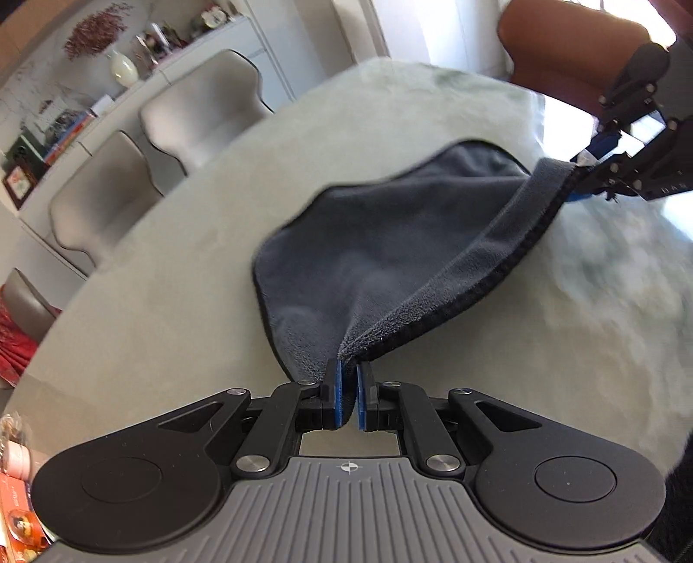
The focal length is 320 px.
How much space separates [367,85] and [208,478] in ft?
2.293

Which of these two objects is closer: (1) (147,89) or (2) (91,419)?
(2) (91,419)

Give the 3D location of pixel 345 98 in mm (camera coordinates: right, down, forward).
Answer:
(-3, -386, 565)

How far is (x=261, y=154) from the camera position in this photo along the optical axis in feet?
1.759

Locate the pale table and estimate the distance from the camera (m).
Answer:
(151, 303), 0.427 m

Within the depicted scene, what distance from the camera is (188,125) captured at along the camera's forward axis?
37.03 inches

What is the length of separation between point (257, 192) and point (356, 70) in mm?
435

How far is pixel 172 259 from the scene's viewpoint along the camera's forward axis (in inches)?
18.24

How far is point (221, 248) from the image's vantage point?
43.2cm

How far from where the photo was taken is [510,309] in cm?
26.7

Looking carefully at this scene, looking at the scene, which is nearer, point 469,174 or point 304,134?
point 469,174

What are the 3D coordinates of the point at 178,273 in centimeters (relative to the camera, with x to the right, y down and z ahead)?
(-25.1, -2.8, 43.8)

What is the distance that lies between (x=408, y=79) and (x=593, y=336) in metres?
0.573

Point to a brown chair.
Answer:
(571, 47)

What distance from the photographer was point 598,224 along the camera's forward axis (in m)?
0.273

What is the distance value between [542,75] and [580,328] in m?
0.839

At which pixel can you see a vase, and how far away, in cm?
(123, 69), 86.1 cm

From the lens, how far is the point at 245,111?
1026mm

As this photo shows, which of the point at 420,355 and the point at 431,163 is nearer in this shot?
the point at 420,355

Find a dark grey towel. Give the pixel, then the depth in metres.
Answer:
(381,242), 0.325 metres

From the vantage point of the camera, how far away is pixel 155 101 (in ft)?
2.792
